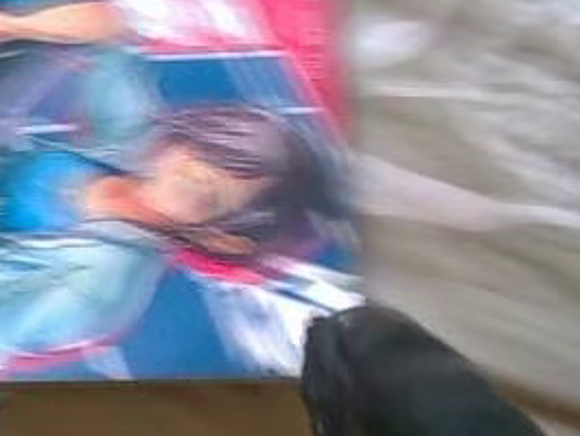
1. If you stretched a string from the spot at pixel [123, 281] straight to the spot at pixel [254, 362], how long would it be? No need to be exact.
4 centimetres
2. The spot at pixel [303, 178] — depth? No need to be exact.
25 centimetres
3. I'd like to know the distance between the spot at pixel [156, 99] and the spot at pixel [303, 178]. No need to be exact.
5 centimetres
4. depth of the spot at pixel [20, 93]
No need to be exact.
25 centimetres
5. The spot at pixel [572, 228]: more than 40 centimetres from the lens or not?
no
